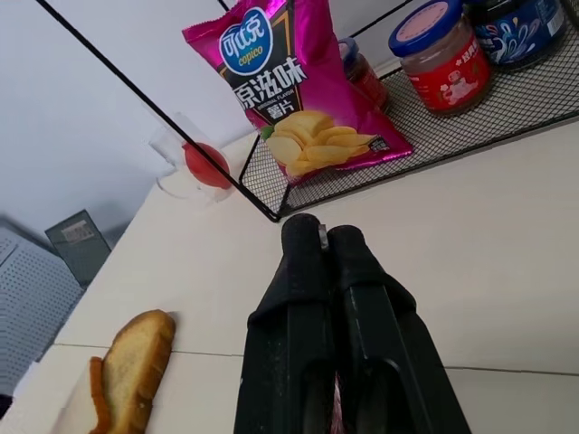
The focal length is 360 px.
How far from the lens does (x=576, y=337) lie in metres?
0.165

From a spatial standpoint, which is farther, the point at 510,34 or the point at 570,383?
the point at 510,34

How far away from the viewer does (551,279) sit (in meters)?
0.187

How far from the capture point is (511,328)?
7.25 inches

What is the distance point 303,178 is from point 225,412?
0.747ft

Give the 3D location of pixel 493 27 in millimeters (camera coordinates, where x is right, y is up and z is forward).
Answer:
(163, 149, 273)

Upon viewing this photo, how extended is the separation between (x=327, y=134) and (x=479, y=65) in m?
0.133

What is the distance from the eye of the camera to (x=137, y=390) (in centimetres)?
33.6

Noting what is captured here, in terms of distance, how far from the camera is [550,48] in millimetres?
279

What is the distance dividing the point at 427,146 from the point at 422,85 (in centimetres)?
5.1

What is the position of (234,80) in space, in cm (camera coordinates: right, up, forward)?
(-4.3, 12.0, 30.7)

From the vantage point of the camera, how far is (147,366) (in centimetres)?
35.2

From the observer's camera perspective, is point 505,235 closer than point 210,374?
Yes

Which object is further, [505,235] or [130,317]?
[130,317]

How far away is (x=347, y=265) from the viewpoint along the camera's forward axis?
76 millimetres

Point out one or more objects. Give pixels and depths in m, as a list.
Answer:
- toasted slice [136, 366]: 0.359 m

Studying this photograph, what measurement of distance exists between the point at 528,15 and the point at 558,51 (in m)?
0.045

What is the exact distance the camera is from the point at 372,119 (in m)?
0.306
